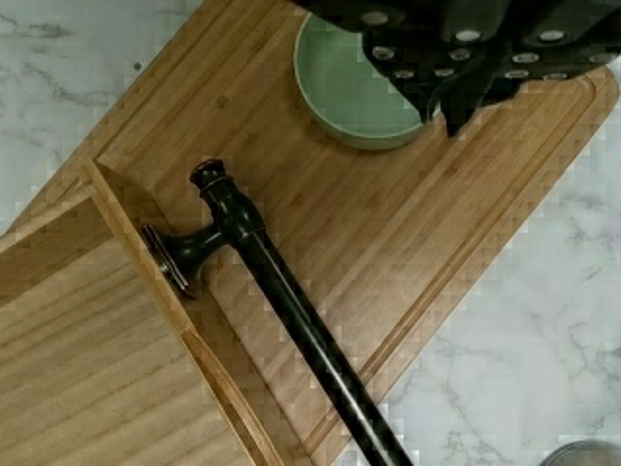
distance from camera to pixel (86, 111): 0.49 m
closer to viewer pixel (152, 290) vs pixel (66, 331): pixel (152, 290)
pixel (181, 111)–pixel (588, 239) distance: 0.33 m
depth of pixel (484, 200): 0.44 m
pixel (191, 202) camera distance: 0.46 m
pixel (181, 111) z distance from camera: 0.46 m
